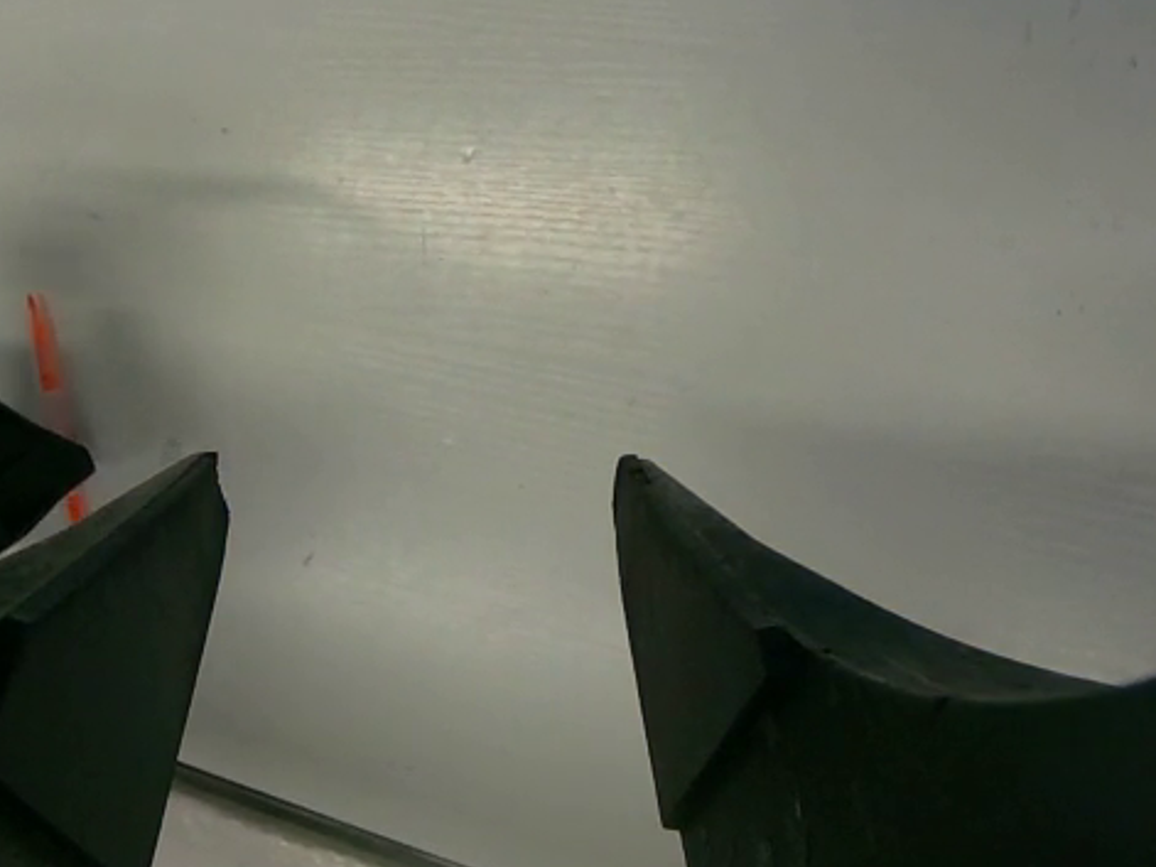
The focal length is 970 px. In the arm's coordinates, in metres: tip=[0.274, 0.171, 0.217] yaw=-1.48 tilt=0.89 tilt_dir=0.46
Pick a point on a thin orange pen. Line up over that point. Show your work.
Thin orange pen: at (42, 327)
Going straight down, the gripper lands at: (678, 380)
Offset right in the picture ~ -0.288 m
Offset up in the picture ~ 0.014 m
Picture right, in the arm's axes = (cos(yaw), sin(yaw)) = (cos(-1.48), sin(-1.48)) = (0.091, -0.996)
Picture up, in the arm's axes = (-sin(yaw), cos(yaw)) = (0.996, 0.091)
Move = offset right * picture right + offset up * picture up = -0.288 * (0.091, -0.996) + 0.014 * (0.996, 0.091) = (-0.012, 0.288) m
Target = tip + move = (0.274, 0.171) + (-0.012, 0.288) = (0.262, 0.459) m
Distance to move = sqrt((-0.012)**2 + 0.288**2) = 0.288 m
Lined up before moving (within 0.02 m)? 0.288 >= 0.02, so no
